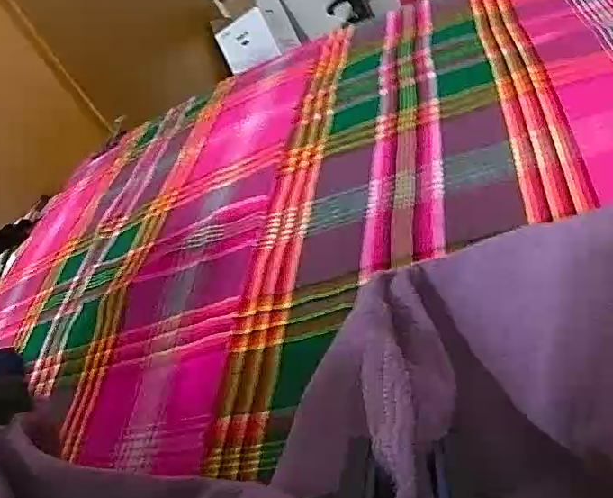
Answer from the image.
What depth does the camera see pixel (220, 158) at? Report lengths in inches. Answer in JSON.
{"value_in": 16.8}
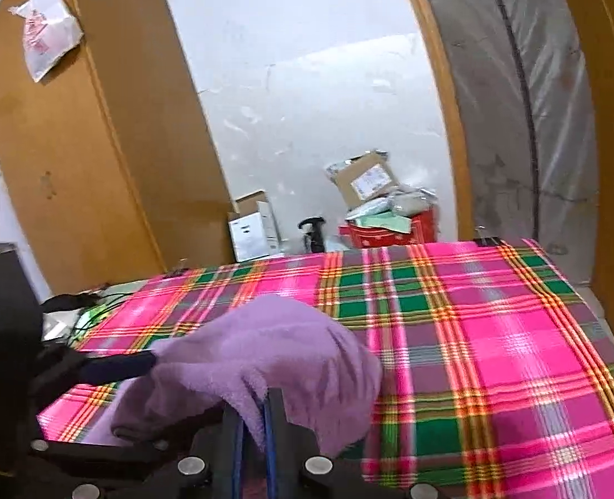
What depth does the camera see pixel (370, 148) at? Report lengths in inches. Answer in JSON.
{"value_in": 50.0}
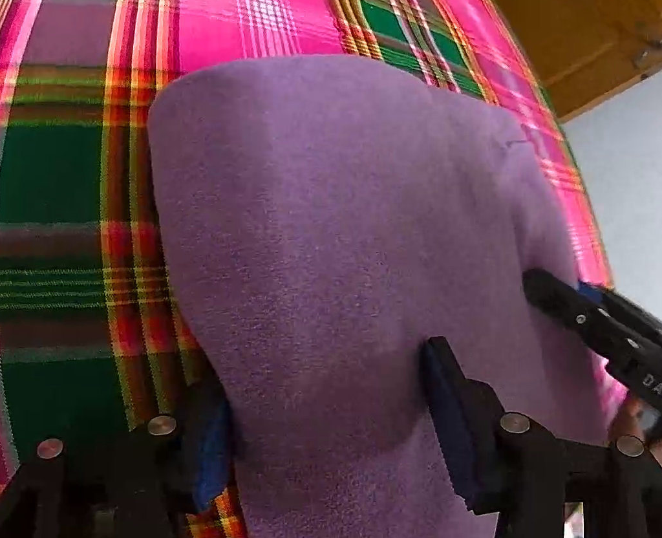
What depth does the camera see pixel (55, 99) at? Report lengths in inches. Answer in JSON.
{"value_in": 4.3}
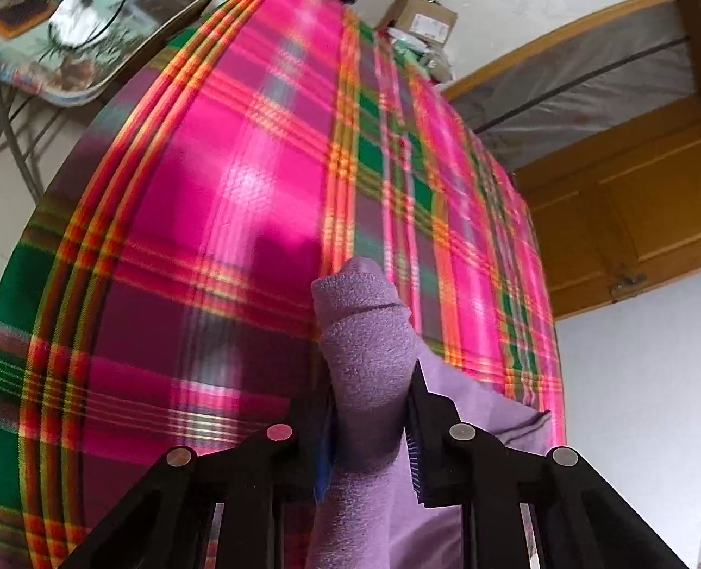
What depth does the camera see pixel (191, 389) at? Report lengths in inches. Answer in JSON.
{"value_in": 5.3}
